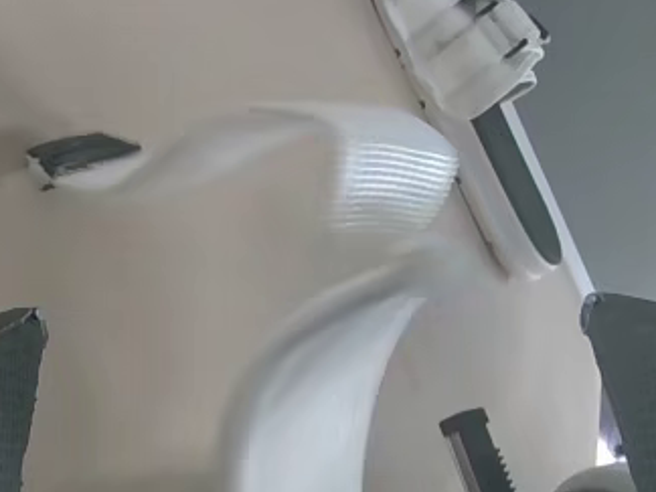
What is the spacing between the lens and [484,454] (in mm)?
241

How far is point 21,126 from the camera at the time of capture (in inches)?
7.02

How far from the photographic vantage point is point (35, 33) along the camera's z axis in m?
0.194

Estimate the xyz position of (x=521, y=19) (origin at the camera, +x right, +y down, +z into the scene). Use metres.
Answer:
(0.102, -0.120, 0.443)

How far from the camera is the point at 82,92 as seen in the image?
0.201 m

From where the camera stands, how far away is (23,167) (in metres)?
0.174

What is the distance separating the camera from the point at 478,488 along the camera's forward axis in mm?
236

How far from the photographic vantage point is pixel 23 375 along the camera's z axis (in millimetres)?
91

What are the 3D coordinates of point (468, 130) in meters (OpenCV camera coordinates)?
(0.078, -0.065, 0.464)

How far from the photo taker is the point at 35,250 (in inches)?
6.62

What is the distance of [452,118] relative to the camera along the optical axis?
45.4cm

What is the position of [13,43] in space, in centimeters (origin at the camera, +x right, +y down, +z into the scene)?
(-7.5, -4.8, 18.6)
